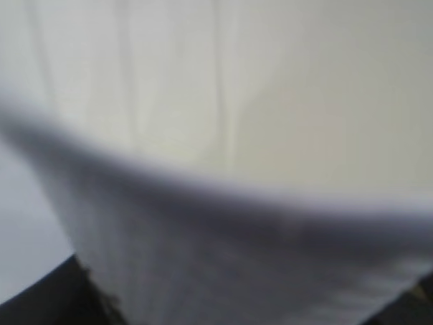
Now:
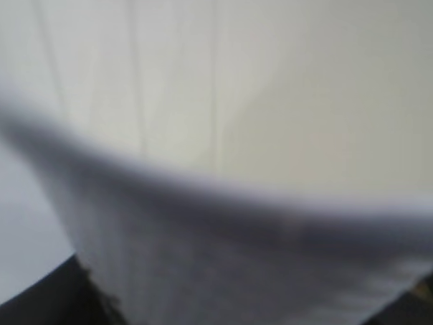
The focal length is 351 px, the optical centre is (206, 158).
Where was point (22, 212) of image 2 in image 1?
[15, 218]
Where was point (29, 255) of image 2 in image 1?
[22, 261]
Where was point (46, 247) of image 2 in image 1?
[40, 253]
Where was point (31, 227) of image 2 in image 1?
[24, 232]
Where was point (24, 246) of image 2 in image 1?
[17, 252]
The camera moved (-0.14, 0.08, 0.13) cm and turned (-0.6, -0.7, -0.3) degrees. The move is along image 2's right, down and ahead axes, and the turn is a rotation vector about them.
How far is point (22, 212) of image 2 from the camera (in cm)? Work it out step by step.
In image 1: (15, 218)
Lens distortion: small
Without the rotation = (15, 218) rotated by (0.6, 0.7, 0.3) degrees = (21, 213)
Disparity in x = 21 − 22 = -1 px, too small to triangulate
Depth by eye ≈ 35.5 cm
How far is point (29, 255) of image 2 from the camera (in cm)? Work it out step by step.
In image 1: (22, 261)
Lens distortion: small
Without the rotation = (22, 261) rotated by (0.6, 0.7, 0.3) degrees = (27, 255)
Disparity in x = 27 − 29 = -2 px, too small to triangulate
Depth by eye ≈ 32.2 cm
